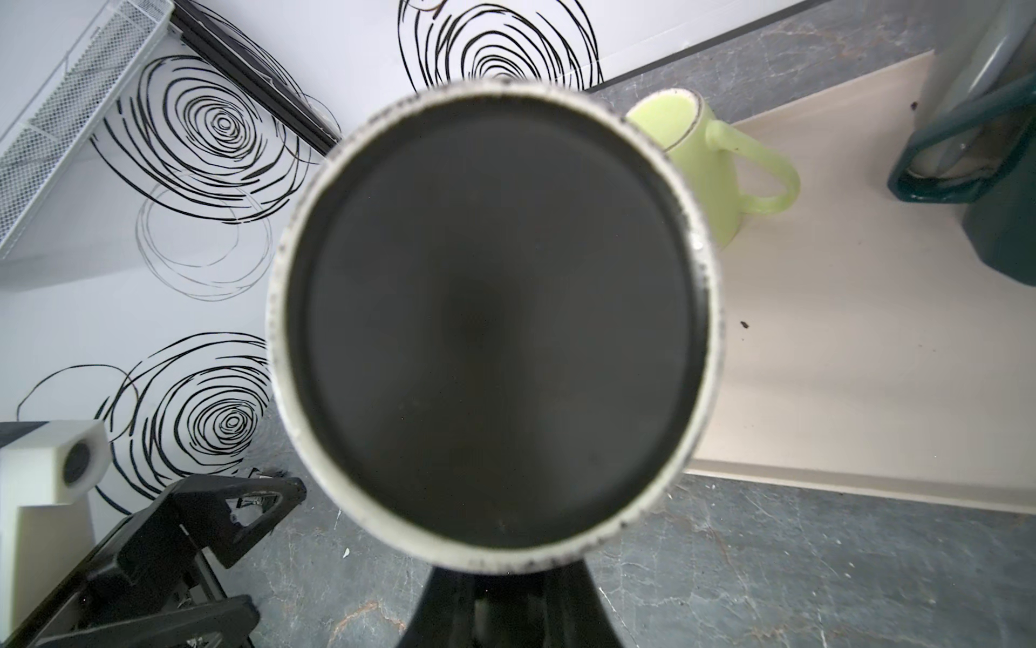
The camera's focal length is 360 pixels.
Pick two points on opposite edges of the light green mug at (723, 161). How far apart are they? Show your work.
True span ≈ 10.9 cm
Endpoints: (671, 89), (760, 213)
Span in pixels = √((760 − 671)² + (213 − 89)²) = 153 px
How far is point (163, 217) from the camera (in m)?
0.596
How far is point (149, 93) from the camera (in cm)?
57.8
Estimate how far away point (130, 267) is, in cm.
57.0
